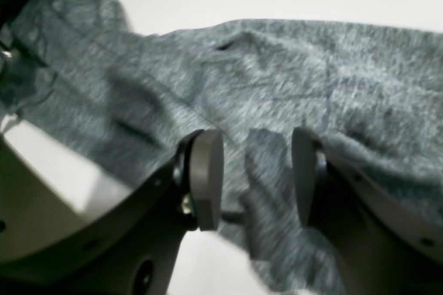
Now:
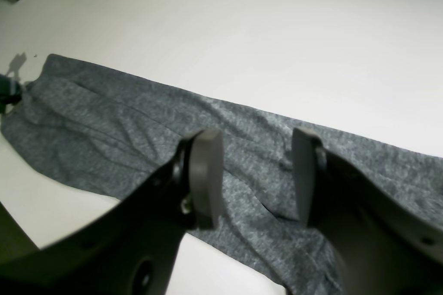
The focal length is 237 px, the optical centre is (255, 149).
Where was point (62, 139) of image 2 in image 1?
[43, 20]
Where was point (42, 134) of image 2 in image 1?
[22, 19]
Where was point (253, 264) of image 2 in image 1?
hidden
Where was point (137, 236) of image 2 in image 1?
on the gripper
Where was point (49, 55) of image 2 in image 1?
out of view
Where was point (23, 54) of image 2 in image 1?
out of view
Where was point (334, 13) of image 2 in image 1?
out of view
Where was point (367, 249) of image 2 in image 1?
on the gripper
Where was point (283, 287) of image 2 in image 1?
hidden
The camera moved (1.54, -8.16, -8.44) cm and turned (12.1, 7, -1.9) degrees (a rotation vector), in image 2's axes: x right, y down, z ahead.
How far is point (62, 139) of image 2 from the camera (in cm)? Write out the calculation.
Match in image 1: (43, 20)
Lens distortion: small
Corrected for the turn = (43, 20) rotated by (-12.1, -7, 1.9) degrees = (13, 61)
Parallax in y = 61 - 139 = -78 px
Pixels from centre = 61 - 149 = -88 px
Depth = (focal length * move down - pixels from centre * move ahead) / parallax = (237 * (-8.16) - (-88) * (-8.44)) / (-78) = (-1933.92 - 742.72) / (-78) = -2676.64 / (-78) = 34.3 cm
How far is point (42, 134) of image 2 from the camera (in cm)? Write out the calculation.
Match in image 1: (22, 19)
Lens distortion: too large to triangulate
Depth: about 34.2 cm
